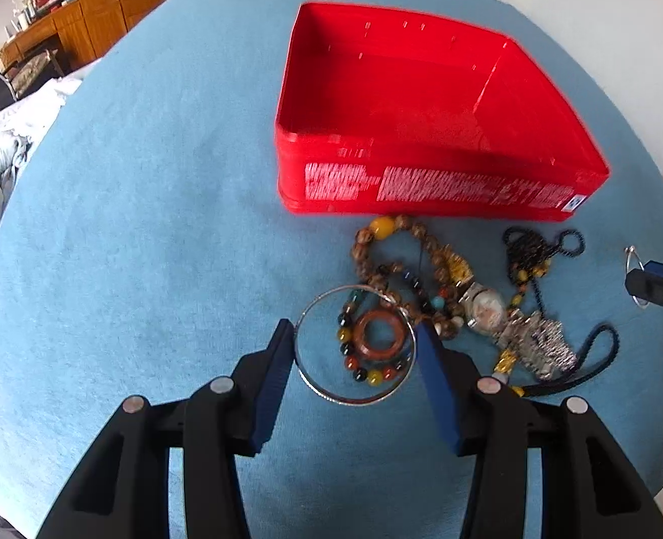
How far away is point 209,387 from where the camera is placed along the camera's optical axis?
76 millimetres

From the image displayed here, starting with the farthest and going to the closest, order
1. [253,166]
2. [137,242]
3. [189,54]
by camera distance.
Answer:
[189,54]
[253,166]
[137,242]

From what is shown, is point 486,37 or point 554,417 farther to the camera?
point 486,37

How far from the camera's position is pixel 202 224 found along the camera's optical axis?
0.631 ft

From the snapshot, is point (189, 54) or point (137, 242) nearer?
point (137, 242)

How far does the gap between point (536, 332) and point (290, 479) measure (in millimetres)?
173

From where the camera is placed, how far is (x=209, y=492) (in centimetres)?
4.5

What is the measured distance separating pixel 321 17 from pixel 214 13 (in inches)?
10.45

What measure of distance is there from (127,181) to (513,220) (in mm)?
310

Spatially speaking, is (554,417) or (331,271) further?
(331,271)

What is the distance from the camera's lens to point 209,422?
0.06 m

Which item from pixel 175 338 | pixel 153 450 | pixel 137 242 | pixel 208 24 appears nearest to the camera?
pixel 153 450

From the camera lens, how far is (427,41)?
0.879 ft

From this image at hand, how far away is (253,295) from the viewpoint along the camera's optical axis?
6.88 inches

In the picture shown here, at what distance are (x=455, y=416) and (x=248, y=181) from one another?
0.19m

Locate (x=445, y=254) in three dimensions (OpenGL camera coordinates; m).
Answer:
(0.072, 0.009, -0.188)

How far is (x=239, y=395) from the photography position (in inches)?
3.04

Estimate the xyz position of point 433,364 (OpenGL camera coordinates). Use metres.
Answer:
(0.032, -0.031, -0.092)

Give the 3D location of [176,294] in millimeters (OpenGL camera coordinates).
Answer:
(-94, -16, -172)

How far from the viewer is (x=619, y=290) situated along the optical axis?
18.9 centimetres

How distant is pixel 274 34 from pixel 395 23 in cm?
16.1

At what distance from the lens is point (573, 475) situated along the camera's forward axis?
0.129 feet

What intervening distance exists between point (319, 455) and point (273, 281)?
100 millimetres
